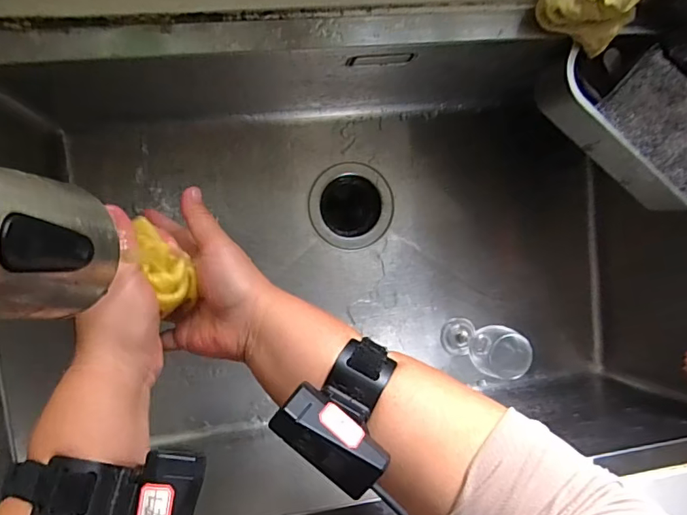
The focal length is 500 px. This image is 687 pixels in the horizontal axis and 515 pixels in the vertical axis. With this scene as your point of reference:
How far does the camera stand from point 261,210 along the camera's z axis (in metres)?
0.627

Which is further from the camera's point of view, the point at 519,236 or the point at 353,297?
the point at 519,236

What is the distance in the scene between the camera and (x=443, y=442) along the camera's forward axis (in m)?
0.300

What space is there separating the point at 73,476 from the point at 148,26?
32.9 centimetres

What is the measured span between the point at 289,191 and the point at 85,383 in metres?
0.377

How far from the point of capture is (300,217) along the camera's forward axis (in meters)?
0.633

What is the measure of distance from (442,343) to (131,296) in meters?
0.463

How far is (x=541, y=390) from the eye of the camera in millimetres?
670

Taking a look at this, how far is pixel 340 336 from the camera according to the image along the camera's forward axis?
33.5 centimetres

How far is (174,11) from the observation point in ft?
1.278

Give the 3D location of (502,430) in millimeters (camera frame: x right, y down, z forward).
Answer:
(95, 104, 300)

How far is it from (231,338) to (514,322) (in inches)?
18.02

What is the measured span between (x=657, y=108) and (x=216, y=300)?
0.429 meters

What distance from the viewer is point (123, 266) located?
32.1cm

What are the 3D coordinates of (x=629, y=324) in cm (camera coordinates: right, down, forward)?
(38.1, 9.1, 68.2)

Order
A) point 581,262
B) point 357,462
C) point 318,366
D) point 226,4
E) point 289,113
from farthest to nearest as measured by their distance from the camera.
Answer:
1. point 581,262
2. point 289,113
3. point 226,4
4. point 318,366
5. point 357,462

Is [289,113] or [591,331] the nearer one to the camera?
[289,113]

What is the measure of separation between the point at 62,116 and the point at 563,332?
71.6 cm

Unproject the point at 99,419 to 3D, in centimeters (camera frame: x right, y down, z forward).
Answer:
(-15.0, 9.9, 29.5)

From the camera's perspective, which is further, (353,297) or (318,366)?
(353,297)

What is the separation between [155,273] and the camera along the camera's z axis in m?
0.350

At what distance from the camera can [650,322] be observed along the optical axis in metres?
0.650

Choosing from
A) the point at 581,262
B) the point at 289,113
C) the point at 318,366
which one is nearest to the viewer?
the point at 318,366
